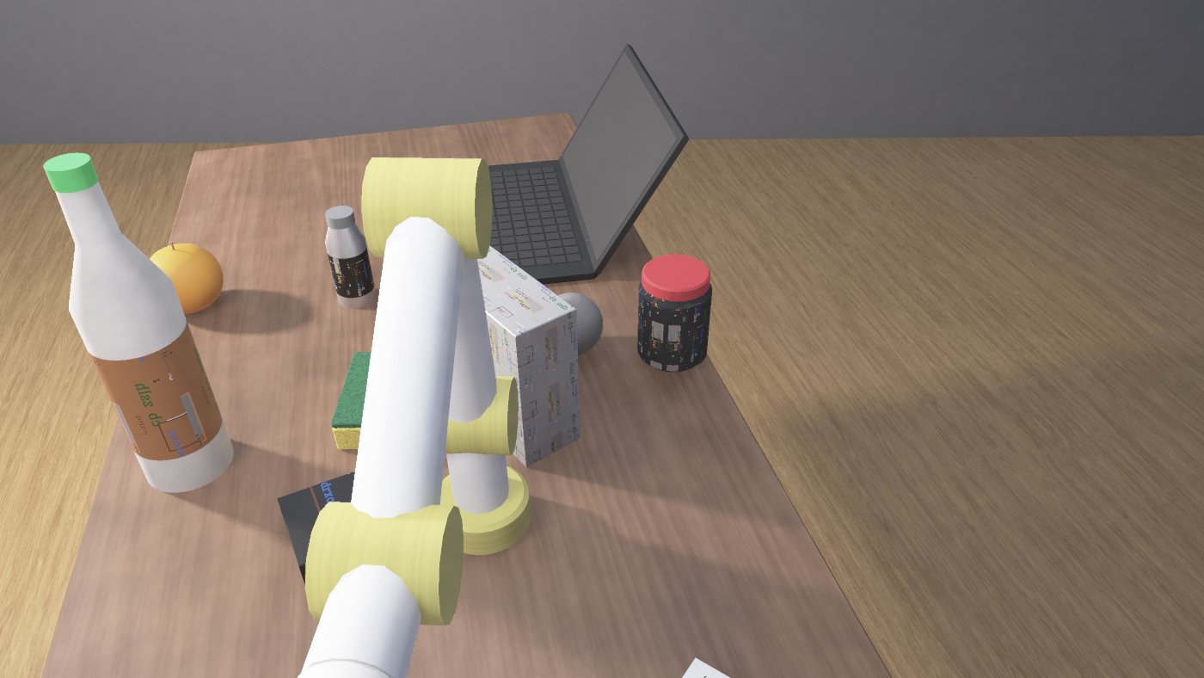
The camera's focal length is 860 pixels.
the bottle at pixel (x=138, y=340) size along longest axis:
304 millimeters
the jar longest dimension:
118 millimeters
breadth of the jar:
71 millimeters
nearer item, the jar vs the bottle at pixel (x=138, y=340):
the bottle
